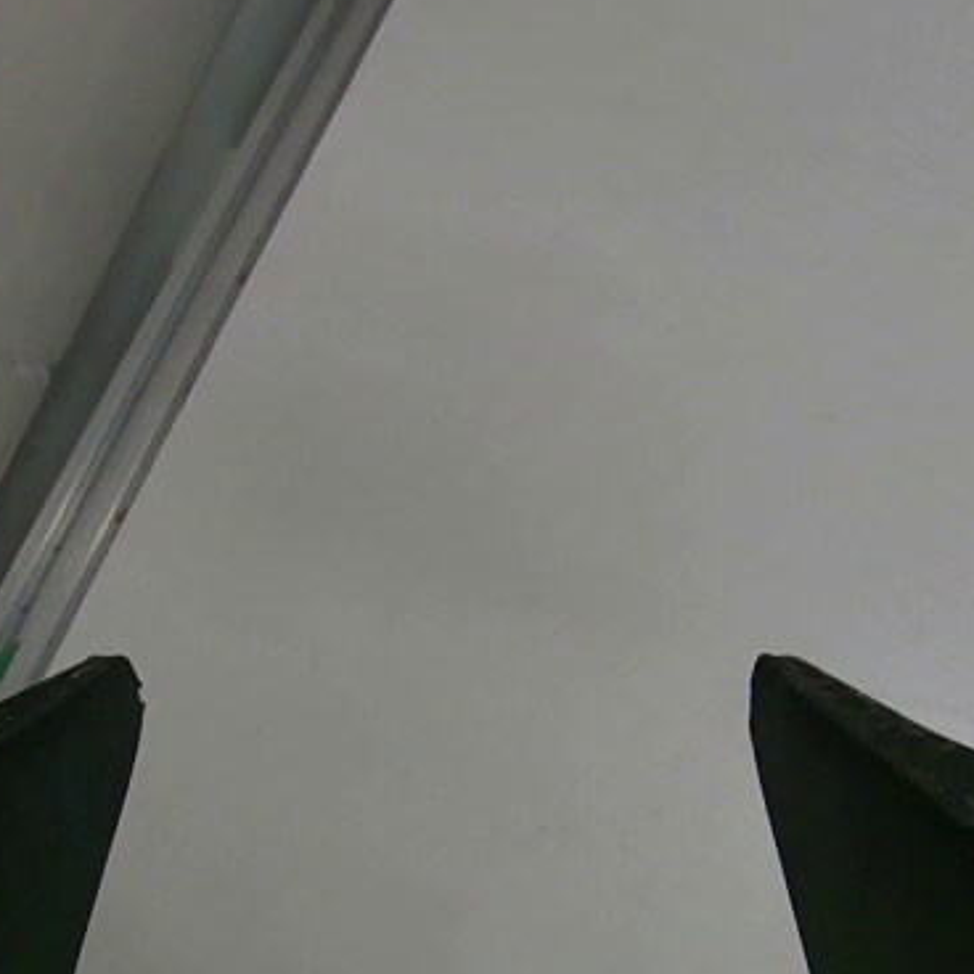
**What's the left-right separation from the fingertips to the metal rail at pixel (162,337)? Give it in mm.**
left by 129 millimetres

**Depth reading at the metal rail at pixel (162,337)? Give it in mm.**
approximately 449 millimetres

